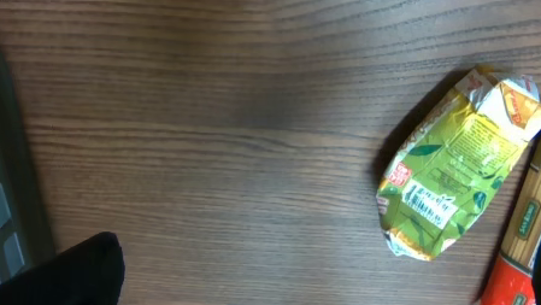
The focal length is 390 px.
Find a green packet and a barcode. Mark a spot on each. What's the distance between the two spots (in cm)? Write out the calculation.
Green packet: pixel (453, 163), depth ~ 24.8 cm
Barcode: pixel (434, 206), depth ~ 26.2 cm
Offset across the image ~ 3.2 cm
Depth offset = 26.2 - 24.8 = 1.4 cm
Distance = sqrt(offset across the image**2 + depth offset**2) = sqrt(3.2**2 + 1.4**2) = 3.5 cm
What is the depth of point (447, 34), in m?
0.266
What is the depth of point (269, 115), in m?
0.284
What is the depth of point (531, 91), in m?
0.228
